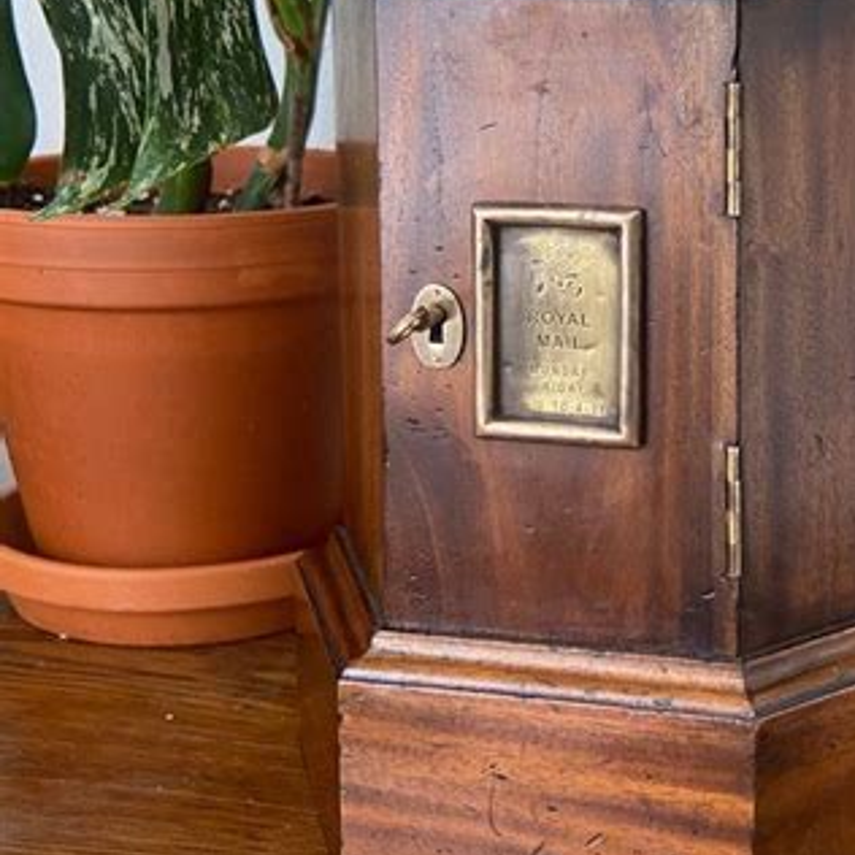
the brass hinge at (734, 147) observed depth (cm) = 105
the spot at (561, 512) camera depth (cm) = 109
depth to the spot at (696, 104) (cm) = 105
the spot at (114, 783) z-depth (cm) = 119
the spot at (439, 799) z distance from camera (cm) = 110
measured distance the spot at (439, 799) to the brass hinge at (734, 147) (cm) = 22
